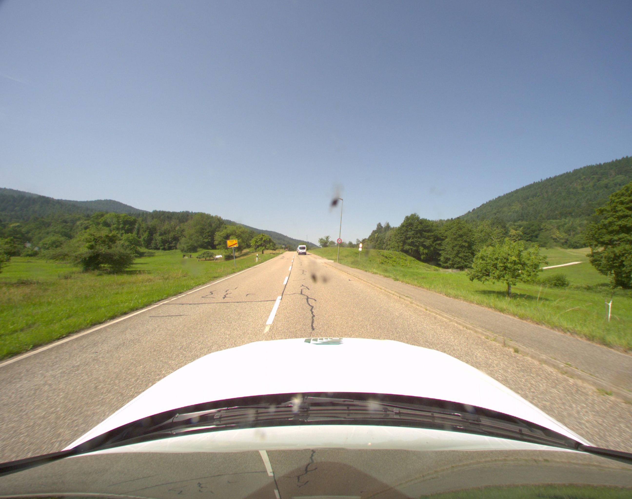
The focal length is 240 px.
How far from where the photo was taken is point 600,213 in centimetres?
3329

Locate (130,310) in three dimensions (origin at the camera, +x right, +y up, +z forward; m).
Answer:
(-5.04, -1.62, 6.28)

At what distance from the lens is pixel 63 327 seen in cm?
472

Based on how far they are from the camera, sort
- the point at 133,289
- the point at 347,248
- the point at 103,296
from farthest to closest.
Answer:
1. the point at 347,248
2. the point at 133,289
3. the point at 103,296

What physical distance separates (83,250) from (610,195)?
7905cm

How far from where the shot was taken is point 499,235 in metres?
54.9

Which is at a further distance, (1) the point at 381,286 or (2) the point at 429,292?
(1) the point at 381,286

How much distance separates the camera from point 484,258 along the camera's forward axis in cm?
2155

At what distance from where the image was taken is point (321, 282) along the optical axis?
11111 millimetres

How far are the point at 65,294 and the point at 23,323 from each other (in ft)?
15.6

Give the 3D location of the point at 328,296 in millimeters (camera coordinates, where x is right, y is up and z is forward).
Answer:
(247, -1564, 7687)

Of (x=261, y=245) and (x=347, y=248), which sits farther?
(x=261, y=245)

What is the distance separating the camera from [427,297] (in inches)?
278

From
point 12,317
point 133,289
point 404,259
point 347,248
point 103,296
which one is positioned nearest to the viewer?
point 12,317

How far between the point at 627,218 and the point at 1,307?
54078 mm

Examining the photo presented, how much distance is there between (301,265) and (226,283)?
12.0 m

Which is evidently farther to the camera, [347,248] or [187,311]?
[347,248]

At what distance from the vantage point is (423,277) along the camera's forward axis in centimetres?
3671

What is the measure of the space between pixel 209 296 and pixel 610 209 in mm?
51852

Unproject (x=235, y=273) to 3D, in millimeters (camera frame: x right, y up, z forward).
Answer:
(-5862, -1737, 16405)

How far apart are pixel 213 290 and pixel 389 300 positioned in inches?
272

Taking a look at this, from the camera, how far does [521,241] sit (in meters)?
20.9

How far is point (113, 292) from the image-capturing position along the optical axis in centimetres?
886
